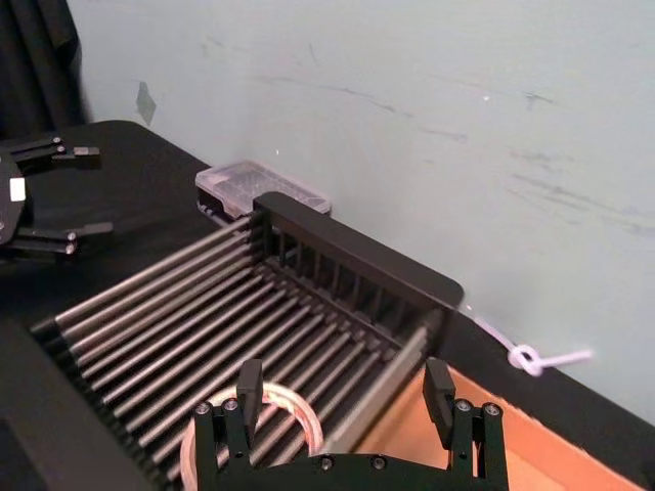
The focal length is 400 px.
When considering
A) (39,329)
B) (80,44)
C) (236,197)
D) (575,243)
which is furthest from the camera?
(80,44)

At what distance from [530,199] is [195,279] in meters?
0.289

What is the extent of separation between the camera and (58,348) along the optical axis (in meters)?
0.277

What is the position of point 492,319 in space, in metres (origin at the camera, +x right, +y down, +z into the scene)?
(0.158, 0.066, 0.390)

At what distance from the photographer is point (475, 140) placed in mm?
327

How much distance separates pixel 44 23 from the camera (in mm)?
753

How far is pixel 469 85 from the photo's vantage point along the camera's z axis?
0.312 meters

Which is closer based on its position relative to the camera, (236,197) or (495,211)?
(495,211)

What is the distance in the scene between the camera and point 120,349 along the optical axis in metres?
0.326

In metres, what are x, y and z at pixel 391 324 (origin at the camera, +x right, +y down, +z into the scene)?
(0.054, 0.064, 0.353)

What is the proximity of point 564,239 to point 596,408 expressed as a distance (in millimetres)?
147

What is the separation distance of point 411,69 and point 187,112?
0.405m

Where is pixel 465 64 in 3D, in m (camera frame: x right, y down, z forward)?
(0.104, -0.144, 0.307)

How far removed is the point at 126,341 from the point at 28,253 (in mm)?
101

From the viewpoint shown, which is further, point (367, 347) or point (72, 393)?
point (367, 347)

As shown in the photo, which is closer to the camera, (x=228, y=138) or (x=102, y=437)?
(x=102, y=437)

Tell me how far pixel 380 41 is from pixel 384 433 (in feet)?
1.032

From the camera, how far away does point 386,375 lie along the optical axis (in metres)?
0.252

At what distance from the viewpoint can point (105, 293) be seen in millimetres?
291

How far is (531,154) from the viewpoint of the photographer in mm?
301

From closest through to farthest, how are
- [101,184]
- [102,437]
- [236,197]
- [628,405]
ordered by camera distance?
1. [102,437]
2. [628,405]
3. [236,197]
4. [101,184]

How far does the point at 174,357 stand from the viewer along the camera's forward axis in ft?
1.081

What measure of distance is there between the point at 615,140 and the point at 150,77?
2.150ft
